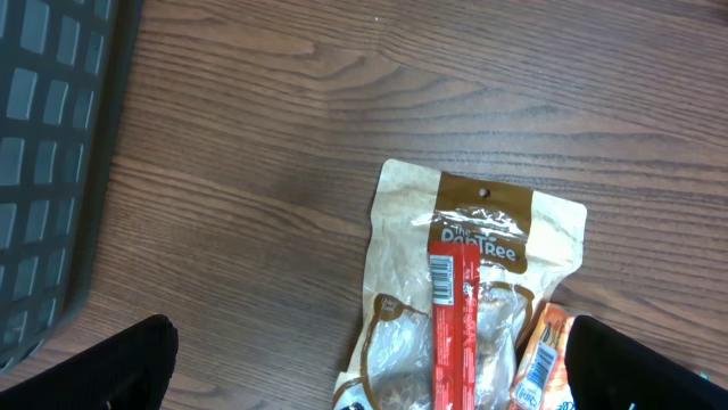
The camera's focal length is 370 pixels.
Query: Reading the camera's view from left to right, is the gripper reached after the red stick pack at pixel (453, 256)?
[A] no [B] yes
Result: [A]
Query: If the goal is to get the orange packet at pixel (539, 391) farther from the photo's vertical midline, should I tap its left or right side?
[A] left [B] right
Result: [A]
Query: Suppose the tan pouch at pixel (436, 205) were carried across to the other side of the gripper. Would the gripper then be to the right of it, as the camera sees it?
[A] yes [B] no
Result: [A]
